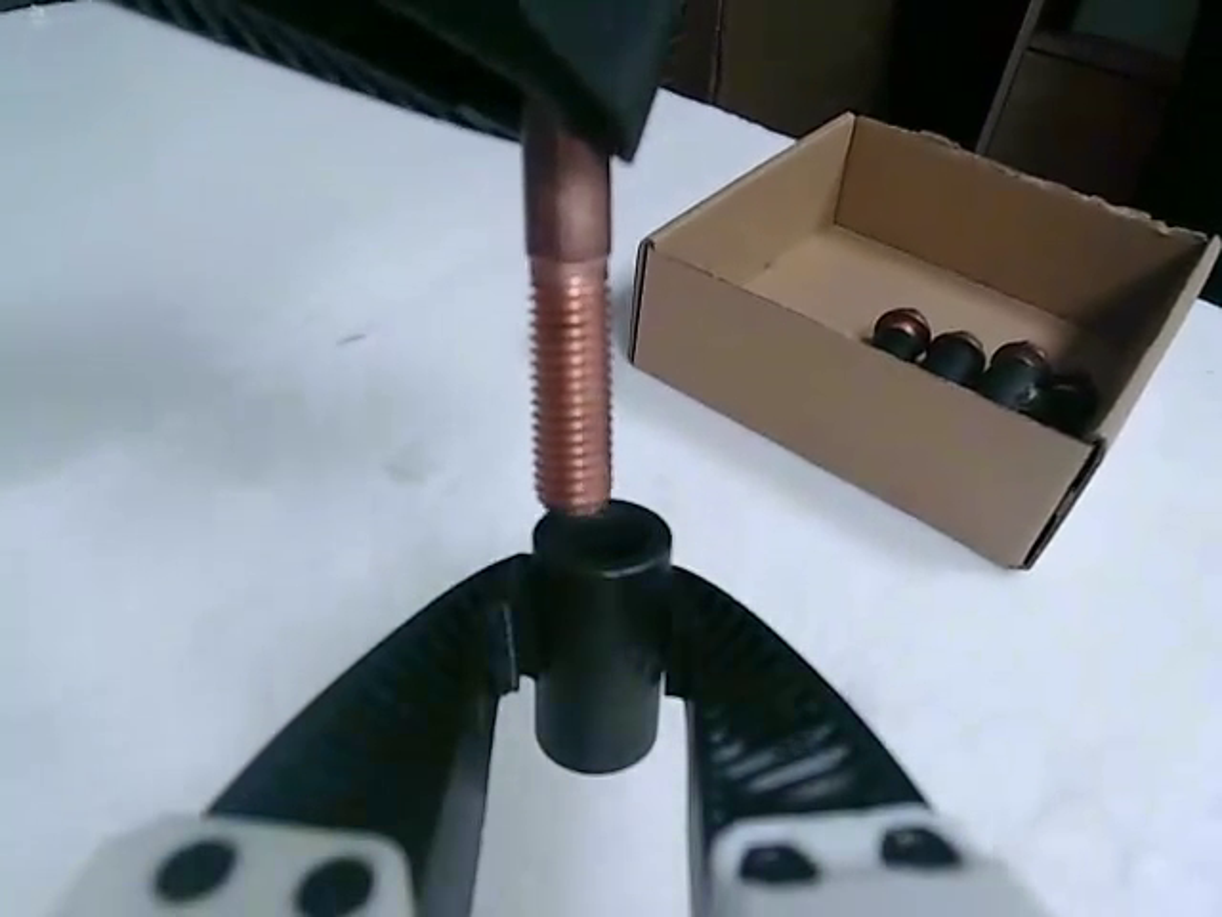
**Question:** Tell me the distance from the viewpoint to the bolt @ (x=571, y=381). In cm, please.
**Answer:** 10.8 cm

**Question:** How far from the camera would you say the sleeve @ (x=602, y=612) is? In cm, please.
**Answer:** 12.3 cm

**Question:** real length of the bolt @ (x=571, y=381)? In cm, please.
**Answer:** 4.8 cm

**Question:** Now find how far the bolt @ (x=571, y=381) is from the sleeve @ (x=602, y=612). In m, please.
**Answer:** 0.035 m

